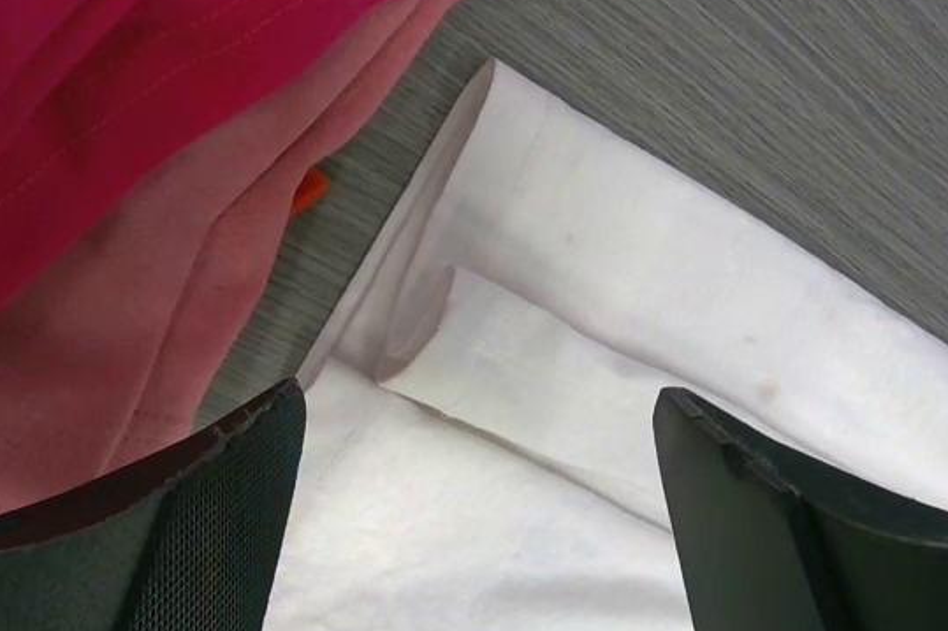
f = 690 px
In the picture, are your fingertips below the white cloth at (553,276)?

yes

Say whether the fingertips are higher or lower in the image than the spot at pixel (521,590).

higher

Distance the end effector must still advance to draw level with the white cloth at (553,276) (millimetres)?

70 millimeters

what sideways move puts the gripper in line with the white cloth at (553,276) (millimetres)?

right by 21 millimeters

